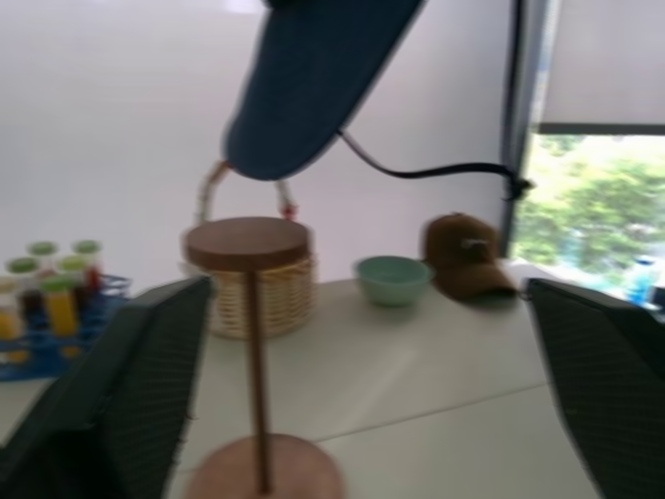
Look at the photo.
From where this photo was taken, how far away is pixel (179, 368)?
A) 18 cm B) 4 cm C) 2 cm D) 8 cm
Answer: D
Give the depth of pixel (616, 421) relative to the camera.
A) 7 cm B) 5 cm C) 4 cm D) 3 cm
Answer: A
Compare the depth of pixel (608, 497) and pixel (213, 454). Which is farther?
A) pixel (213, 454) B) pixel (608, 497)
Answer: A
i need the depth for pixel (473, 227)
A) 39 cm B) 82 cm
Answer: B
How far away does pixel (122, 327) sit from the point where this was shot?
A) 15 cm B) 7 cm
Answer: B
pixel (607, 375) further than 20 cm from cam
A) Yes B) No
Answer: B
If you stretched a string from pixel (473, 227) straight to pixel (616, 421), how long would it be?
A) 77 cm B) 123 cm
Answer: A
